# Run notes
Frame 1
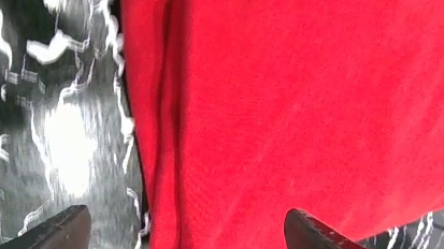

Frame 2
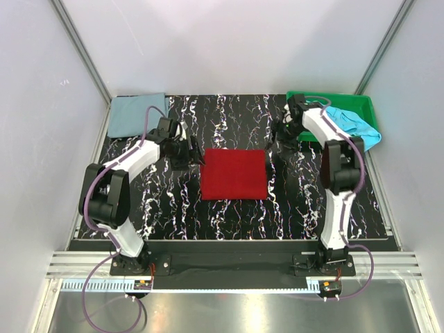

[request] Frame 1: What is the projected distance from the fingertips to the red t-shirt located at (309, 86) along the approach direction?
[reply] 8.1 cm
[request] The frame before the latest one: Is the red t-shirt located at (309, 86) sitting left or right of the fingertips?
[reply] Right
